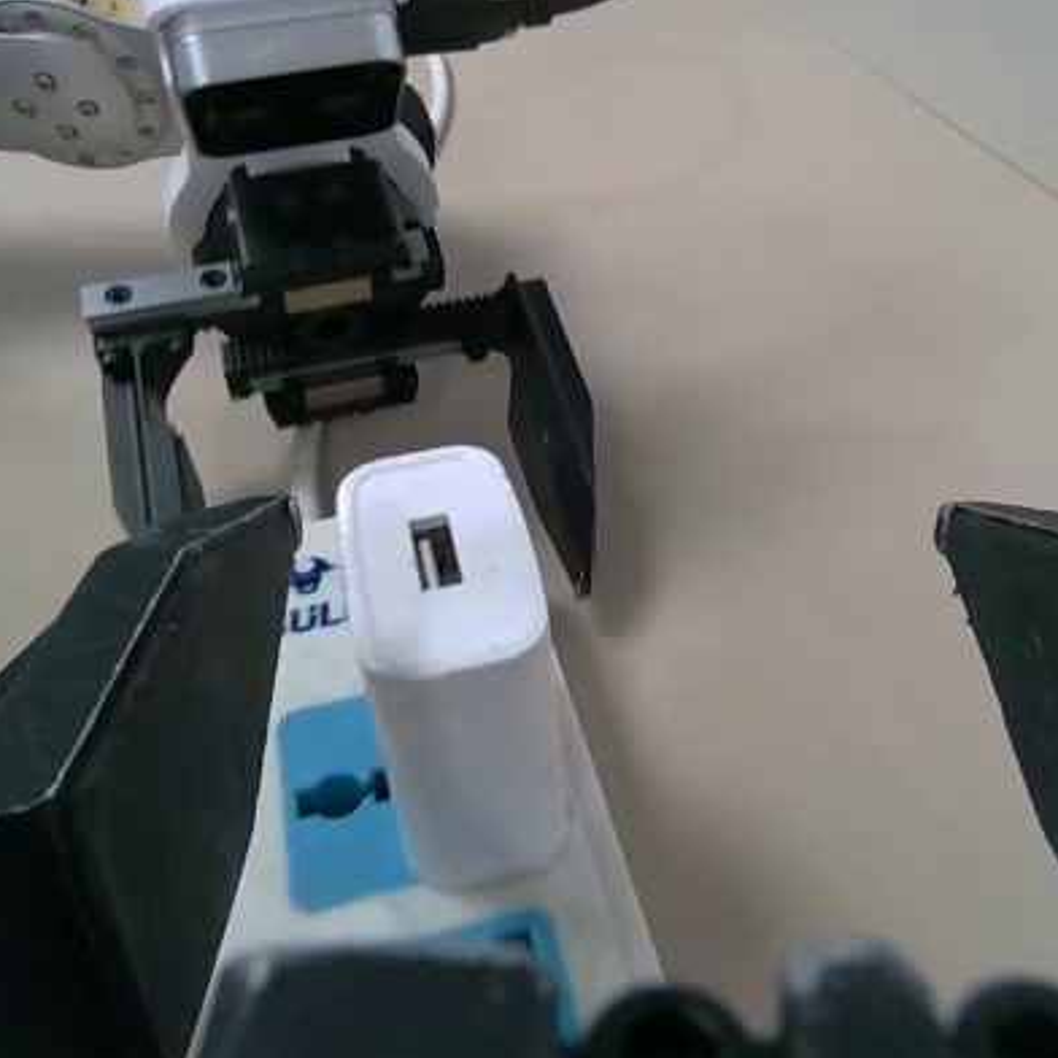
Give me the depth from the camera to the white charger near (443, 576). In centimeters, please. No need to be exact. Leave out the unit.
16
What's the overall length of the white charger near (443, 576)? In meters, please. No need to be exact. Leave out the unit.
0.07
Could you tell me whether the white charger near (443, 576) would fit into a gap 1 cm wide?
no
